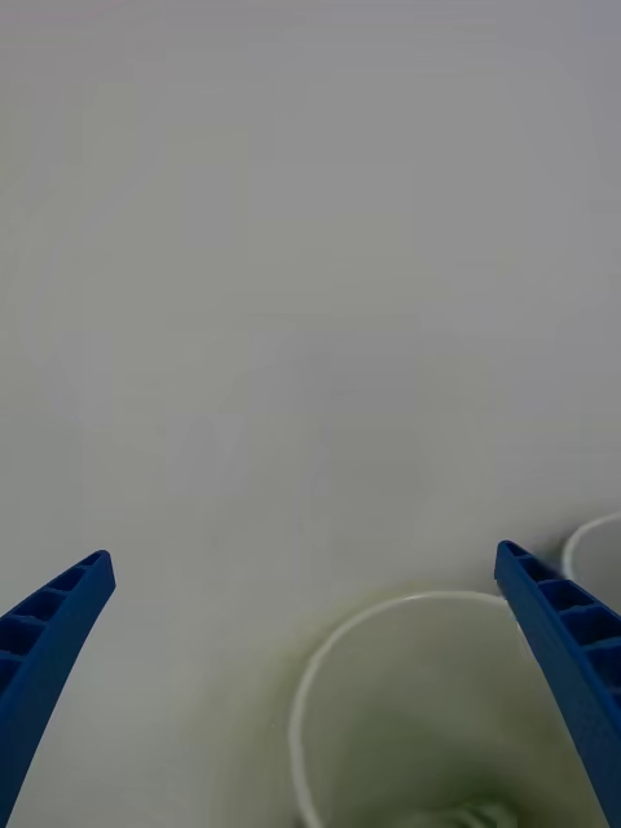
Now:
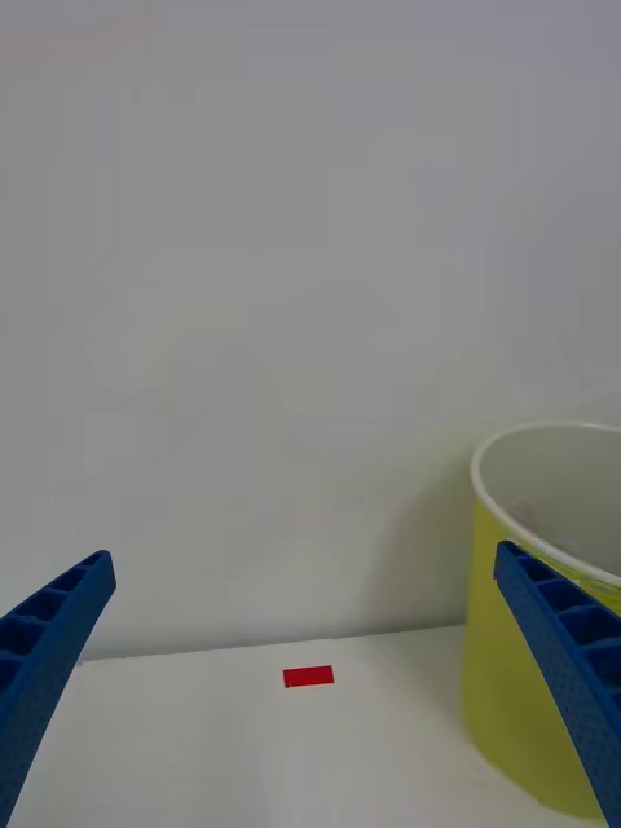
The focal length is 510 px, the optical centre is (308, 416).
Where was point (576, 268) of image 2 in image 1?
[369, 440]
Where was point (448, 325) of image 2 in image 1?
[227, 542]
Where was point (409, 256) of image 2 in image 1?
[152, 481]
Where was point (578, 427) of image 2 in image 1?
[407, 603]
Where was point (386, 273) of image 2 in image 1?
[124, 509]
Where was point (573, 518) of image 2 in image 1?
[421, 696]
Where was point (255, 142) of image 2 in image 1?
out of view
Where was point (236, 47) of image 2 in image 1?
out of view
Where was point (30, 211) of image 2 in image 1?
out of view
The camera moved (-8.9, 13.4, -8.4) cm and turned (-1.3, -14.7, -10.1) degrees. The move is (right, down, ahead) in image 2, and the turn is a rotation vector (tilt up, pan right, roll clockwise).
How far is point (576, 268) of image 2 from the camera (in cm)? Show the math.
In image 1: (369, 440)
Lens distortion: small
With the camera's turn undone = (369, 440) rotated by (1.3, 14.7, 10.1) degrees = (504, 453)
Disparity in y = 453 - 268 = 185 px
Pixels from centre = 453 - 416 = 37 px
Depth = (focal length · move down - pixels from centre · move ahead) / disparity = (510 · 13.4 - 37 · (-8.4)) / 185 = (6834 - (-310.8)) / 185 = 7144.8 / 185 = 38.6 cm
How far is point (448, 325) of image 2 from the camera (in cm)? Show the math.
In image 1: (227, 542)
Lens distortion: small
With the camera's turn undone = (227, 542) rotated by (1.3, 14.7, 10.1) degrees = (339, 524)
Disparity in y = 524 - 325 = 199 px
Pixels from centre = 524 - 416 = 108 px
Depth = (focal length · move down - pixels from centre · move ahead) / disparity = (510 · 13.4 - 108 · (-8.4)) / 199 = (6834 - (-907.2)) / 199 = 7741.2 / 199 = 38.9 cm
